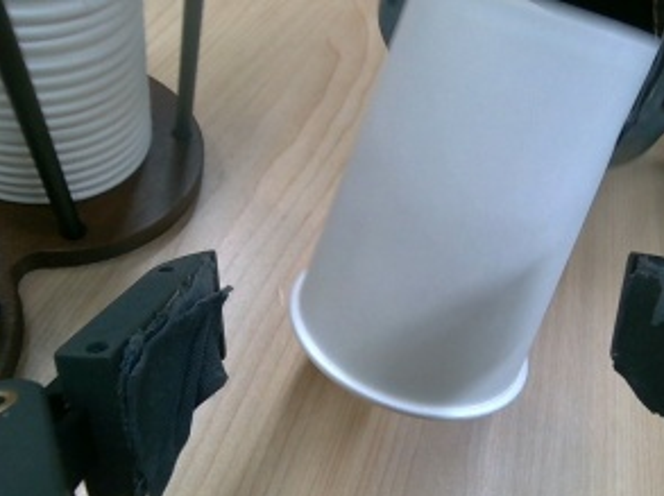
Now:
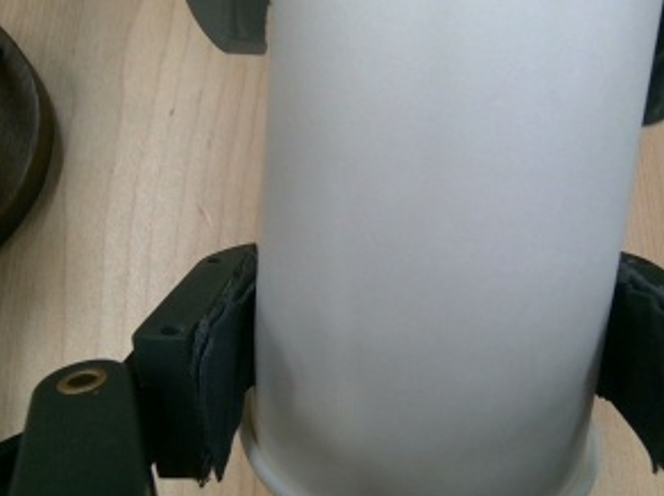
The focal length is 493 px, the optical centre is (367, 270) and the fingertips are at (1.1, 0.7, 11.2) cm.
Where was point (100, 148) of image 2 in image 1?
[222, 221]
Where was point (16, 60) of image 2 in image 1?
[197, 145]
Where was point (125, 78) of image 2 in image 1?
[261, 184]
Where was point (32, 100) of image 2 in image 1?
[194, 170]
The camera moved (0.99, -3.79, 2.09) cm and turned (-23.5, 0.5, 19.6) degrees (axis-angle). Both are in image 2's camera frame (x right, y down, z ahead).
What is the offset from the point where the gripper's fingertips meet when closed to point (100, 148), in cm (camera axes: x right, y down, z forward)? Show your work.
Same point in image 1: (222, 221)
Lens distortion: small
With the camera's turn undone = (222, 221) rotated by (23.5, -0.5, -19.6) degrees = (155, 62)
Disparity in y = 62 - 148 = -86 px
Pixels from centre = 62 - 270 = -208 px
Depth = (focal length * move down - pixels from centre * move ahead) / disparity = (493 * (-3.79) - (-208) * 2.09) / (-86) = (-1868.47 - (-434.72)) / (-86) = -1433.75 / (-86) = 16.7 cm
Right of the camera = (x - centre x) * depth / focal length = (100 - 367) * 16.7 / 493 = -9.0 cm
Down from the camera = (y - centre y) * depth / focal length = (148 - 270) * 16.7 / 493 = -4.1 cm
Offset = (right, down, depth) - fingertips = (-9.0, -4.1, 16.7) - (1.1, 0.7, 11.2) = (-10.1, -4.8, 5.5) cm
Between the fingers? no
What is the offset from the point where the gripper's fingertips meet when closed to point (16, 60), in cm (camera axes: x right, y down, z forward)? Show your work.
Same point in image 1: (197, 145)
Lens distortion: small
With the camera's turn undone = (197, 145) rotated by (23.5, -0.5, -19.6) degrees = (83, -21)
Disparity in y = -21 - 60 = -81 px
Pixels from centre = -21 - 270 = -291 px
Depth = (focal length * move down - pixels from centre * move ahead) / disparity = (493 * (-3.79) - (-291) * 2.09) / (-81) = (-1868.47 - (-608.19)) / (-81) = -1260.28 / (-81) = 15.6 cm
Right of the camera ~ -11.2 cm
Down from the camera ~ -6.8 cm
Offset = (right, down, depth) - fingertips = (-11.2, -6.8, 15.6) - (1.1, 0.7, 11.2) = (-12.3, -7.5, 4.4) cm
Between the fingers? no
